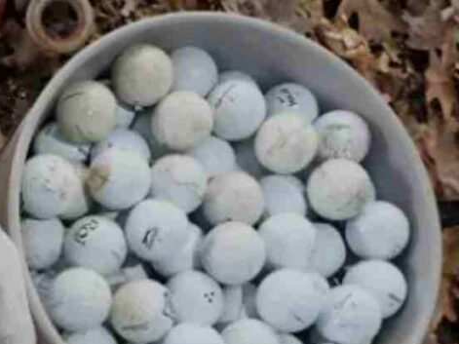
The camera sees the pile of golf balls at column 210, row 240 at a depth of 4.2 ft.
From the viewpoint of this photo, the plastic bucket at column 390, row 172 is 4.3 ft away.
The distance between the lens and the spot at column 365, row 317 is 4.2 ft.
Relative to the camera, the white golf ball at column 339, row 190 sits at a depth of 4.3 ft.
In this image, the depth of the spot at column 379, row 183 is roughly 4.4 ft.
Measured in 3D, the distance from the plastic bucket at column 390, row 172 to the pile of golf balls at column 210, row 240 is 0.4 ft.
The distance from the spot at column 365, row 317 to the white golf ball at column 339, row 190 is 0.3 ft.
